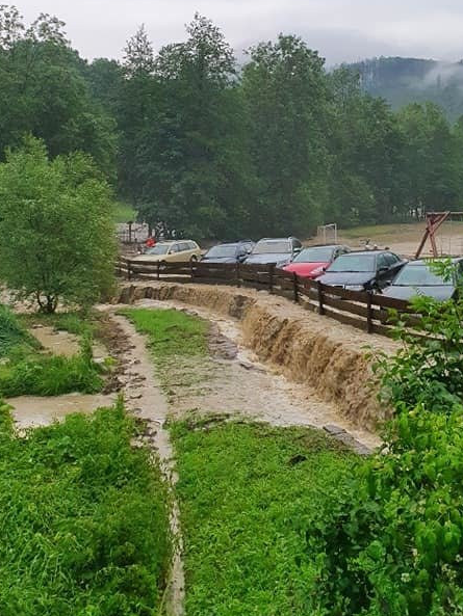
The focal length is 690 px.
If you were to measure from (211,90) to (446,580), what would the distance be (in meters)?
49.1

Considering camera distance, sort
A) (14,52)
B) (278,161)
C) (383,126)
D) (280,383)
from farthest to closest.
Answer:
(383,126) → (278,161) → (14,52) → (280,383)

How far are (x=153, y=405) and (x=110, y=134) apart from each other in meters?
36.2

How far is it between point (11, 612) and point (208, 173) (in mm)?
43585

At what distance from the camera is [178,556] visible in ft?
25.2

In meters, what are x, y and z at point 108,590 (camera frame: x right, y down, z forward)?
(-1.12, 2.55, 6.55)

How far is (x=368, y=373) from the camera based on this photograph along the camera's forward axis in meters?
13.1

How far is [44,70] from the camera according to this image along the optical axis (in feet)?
139

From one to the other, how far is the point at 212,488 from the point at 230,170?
4278 cm

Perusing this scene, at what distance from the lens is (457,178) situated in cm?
7775

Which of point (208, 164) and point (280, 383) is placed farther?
point (208, 164)

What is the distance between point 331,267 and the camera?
20563 mm

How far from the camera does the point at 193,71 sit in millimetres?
48611

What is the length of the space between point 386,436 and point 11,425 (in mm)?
9269

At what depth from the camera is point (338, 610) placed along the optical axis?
403 centimetres

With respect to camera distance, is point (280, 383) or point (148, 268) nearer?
point (280, 383)

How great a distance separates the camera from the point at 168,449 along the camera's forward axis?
1134 centimetres

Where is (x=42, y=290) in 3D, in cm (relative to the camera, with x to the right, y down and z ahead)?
(-646, -62, 2353)

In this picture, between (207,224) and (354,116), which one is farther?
(354,116)

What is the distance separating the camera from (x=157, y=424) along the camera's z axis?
1267 cm

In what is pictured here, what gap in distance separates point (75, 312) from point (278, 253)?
8.73 m

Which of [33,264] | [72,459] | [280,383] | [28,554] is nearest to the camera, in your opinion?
[28,554]

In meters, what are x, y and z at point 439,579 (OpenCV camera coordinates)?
(0.80, 1.04, 2.81)
